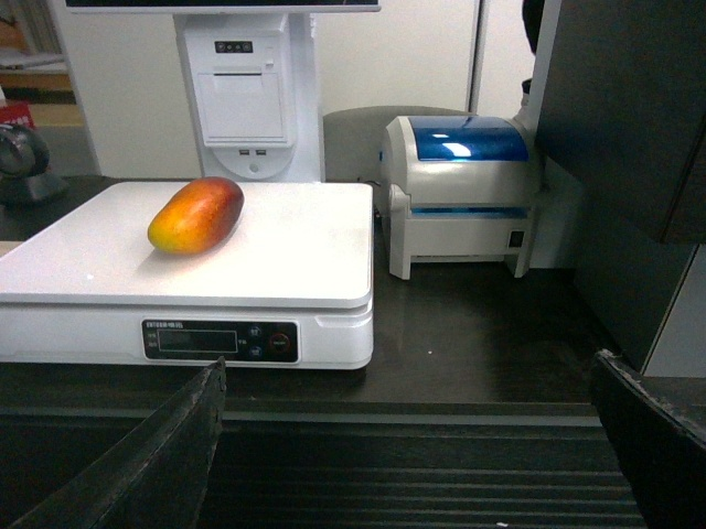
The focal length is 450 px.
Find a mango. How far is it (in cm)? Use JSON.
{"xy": [202, 214], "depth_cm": 40.3}
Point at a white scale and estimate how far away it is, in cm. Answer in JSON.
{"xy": [86, 305], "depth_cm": 37.2}
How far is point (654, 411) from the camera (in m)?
0.080
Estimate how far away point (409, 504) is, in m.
0.437
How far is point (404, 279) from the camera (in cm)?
56.0
